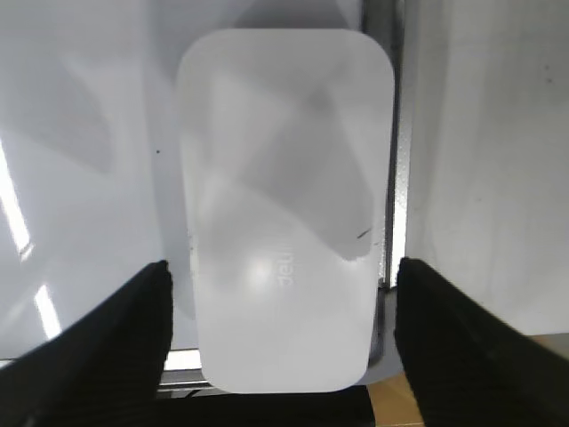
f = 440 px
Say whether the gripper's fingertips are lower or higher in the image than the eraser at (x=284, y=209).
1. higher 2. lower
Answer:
2
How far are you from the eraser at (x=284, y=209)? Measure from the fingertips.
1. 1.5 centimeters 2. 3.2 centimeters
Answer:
2
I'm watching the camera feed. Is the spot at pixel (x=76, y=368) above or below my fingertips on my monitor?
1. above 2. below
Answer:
2
